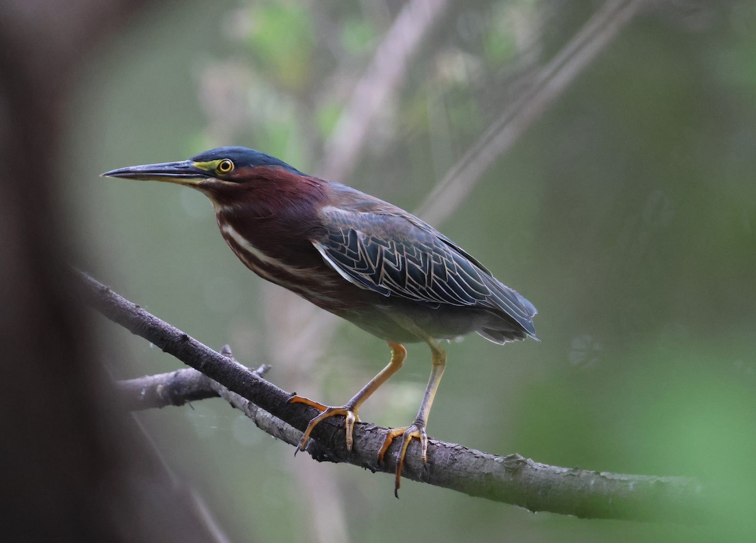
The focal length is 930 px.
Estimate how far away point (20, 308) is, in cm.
41.3
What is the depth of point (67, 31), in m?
0.422
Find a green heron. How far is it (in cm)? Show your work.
Pixel: (351, 264)
Edges: (124, 168), (535, 337)
Apparent size = √((535 - 124)² + (337 - 168)²) = 444 px
Real size ≈ 37.0 cm
Distance from the camera = focal length × real size / apparent size = 930 × 37.0 / 444 = 77.5 cm
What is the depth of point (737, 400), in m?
0.459
